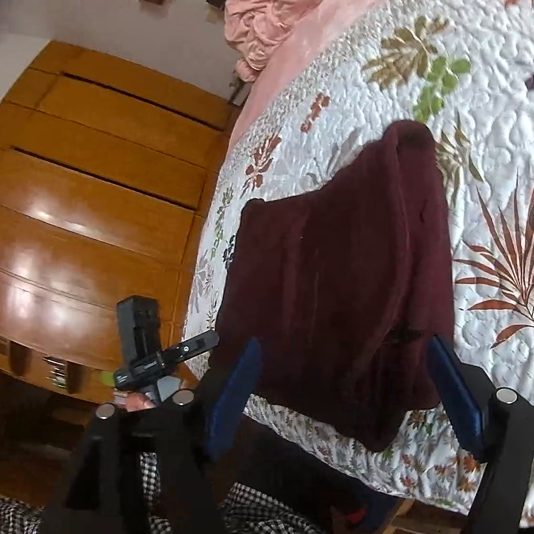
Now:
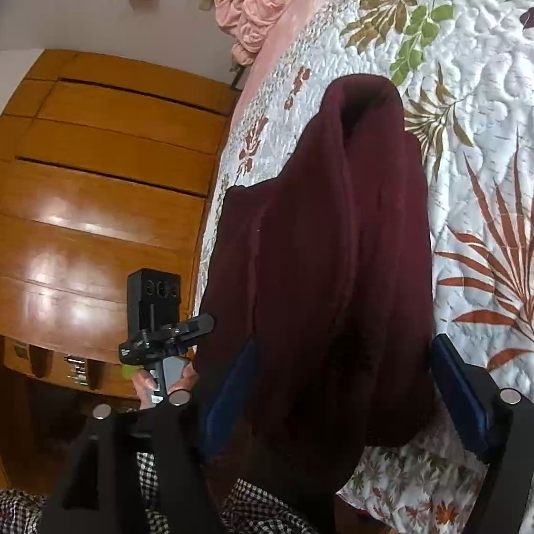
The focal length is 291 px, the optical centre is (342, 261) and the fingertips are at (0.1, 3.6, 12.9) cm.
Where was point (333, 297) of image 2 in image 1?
[391, 295]
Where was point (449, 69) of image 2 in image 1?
[466, 118]
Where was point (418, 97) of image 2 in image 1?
[439, 138]
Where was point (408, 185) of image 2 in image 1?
[438, 207]
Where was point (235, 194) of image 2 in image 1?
[258, 206]
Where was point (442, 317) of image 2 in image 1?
[460, 307]
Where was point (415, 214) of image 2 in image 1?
[443, 231]
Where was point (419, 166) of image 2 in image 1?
[442, 194]
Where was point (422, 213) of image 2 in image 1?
[445, 230]
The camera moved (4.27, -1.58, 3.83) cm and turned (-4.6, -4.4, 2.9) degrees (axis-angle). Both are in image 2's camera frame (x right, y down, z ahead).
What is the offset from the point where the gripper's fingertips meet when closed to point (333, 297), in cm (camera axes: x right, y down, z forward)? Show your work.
Same point in image 1: (391, 295)
Lens distortion: small
Corrected for the turn = (391, 295) rotated by (4.6, 4.4, -2.9) degrees = (415, 269)
Disparity in x = 415 - 333 = 82 px
Pixels from centre = 415 - 342 = 73 px
Depth = (focal length × move right - pixels from centre × move ahead) / disparity = (291 × 4.27 - 73 × 3.83) / 82 = (1242.57 - 279.59) / 82 = 962.98 / 82 = 11.7 cm
Right of the camera = (x - centre x) × depth / focal length = (333 - 342) × 11.7 / 291 = -0.4 cm
Down from the camera = (y - centre y) × depth / focal length = (297 - 261) × 11.7 / 291 = 1.4 cm
Offset = (right, down, depth) - fingertips = (-0.4, 1.4, 11.7) - (0.1, 3.6, 12.9) = (-0.5, -2.2, -1.2) cm
Between the fingers? no
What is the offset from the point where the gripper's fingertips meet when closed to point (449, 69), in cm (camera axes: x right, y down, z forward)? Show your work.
Same point in image 1: (466, 118)
Lens distortion: large, but it mostly cancels out here
Corrected for the turn = (466, 118) rotated by (4.6, 4.4, -2.9) degrees = (491, 74)
Disparity in x = 491 - 449 = 42 px
Pixels from centre = 491 - 342 = 149 px
Depth = (focal length × move right - pixels from centre × move ahead) / disparity = (291 × 4.27 - 149 × 3.83) / 42 = (1242.57 - 570.67) / 42 = 671.9 / 42 = 16.0 cm
Right of the camera ≈ 7.4 cm
Down from the camera ≈ -13.4 cm
Offset = (right, down, depth) - fingertips = (7.4, -13.4, 16.0) - (0.1, 3.6, 12.9) = (7.3, -17.0, 3.1) cm
Between the fingers? no
